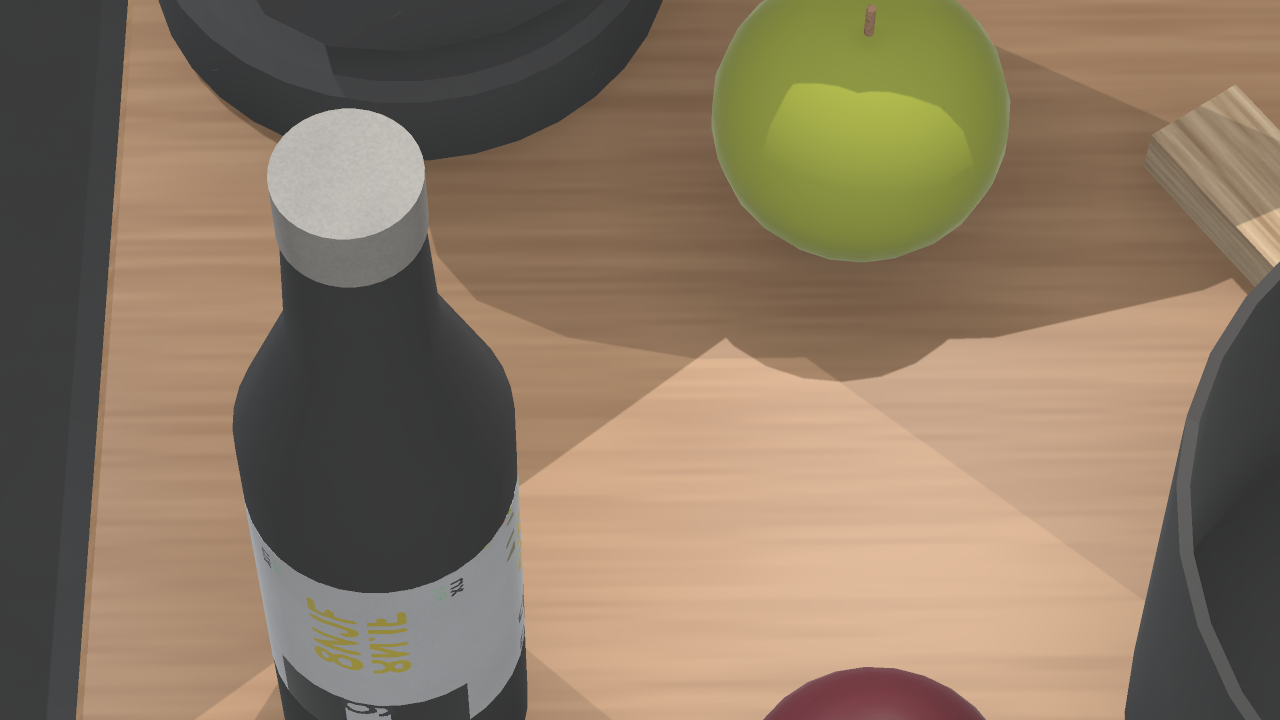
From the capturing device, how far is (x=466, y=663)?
2.633ft

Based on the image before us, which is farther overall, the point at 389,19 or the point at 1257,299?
the point at 389,19

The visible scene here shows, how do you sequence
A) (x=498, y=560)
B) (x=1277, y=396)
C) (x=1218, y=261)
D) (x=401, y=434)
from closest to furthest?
1. (x=401, y=434)
2. (x=498, y=560)
3. (x=1277, y=396)
4. (x=1218, y=261)

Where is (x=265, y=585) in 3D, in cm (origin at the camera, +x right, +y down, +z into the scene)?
(-8.3, 5.0, 79.1)

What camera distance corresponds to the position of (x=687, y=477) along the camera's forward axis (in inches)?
35.71

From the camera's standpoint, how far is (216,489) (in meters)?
0.904

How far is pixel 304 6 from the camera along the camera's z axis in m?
0.900

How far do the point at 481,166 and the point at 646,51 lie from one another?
5.9 cm

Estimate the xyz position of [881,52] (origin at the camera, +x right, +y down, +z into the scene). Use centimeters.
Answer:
(6.0, -7.7, 88.9)

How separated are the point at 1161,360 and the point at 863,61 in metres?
0.116

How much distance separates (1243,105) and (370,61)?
0.232 m

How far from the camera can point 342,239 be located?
0.669m

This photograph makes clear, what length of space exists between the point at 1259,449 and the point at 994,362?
78mm

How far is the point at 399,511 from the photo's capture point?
0.736 m

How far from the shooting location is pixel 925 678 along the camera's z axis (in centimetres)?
82.0

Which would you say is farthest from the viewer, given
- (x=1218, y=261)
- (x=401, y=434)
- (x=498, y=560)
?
(x=1218, y=261)

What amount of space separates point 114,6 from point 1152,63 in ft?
3.452

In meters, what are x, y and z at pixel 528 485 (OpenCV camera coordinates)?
(-0.028, 0.032, 0.905)

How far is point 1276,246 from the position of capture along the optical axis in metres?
0.926

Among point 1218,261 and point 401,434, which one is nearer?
point 401,434

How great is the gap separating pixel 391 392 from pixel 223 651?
0.185 metres

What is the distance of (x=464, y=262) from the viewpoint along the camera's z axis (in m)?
0.940
